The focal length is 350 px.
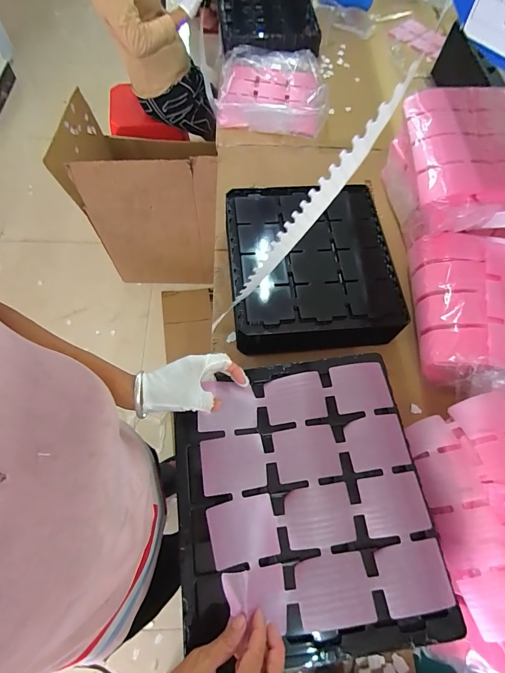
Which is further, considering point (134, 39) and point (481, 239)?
point (134, 39)

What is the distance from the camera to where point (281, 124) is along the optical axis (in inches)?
40.50

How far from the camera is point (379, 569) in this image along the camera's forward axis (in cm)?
44.1

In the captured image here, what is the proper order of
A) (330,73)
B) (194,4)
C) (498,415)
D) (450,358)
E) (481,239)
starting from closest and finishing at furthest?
(498,415)
(450,358)
(481,239)
(194,4)
(330,73)

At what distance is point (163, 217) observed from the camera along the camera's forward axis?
50.24 inches

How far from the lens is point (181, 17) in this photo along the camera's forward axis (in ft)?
3.808

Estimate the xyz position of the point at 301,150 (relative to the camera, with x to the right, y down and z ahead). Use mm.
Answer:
(147, -553, 1048)

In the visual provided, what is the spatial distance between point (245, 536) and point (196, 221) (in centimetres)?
107.7

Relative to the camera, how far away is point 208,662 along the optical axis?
34.5 cm

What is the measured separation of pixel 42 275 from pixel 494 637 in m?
1.831

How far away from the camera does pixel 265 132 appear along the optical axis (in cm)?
104.8

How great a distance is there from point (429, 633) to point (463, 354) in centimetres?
43.1

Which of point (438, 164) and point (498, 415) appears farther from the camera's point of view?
point (438, 164)

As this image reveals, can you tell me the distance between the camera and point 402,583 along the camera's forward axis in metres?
0.431

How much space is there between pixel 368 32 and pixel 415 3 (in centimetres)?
30.7

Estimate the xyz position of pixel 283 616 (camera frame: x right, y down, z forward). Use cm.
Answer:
(3.7, 32.9, 41.4)

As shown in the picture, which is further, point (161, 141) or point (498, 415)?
point (161, 141)

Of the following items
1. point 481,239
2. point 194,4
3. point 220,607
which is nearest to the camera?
point 220,607

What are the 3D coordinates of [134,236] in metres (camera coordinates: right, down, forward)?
(-0.459, -0.391, 1.371)

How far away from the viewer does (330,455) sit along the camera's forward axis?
49.9 cm

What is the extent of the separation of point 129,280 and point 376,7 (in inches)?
61.76

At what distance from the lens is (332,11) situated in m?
1.320

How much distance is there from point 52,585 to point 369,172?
1.243 metres
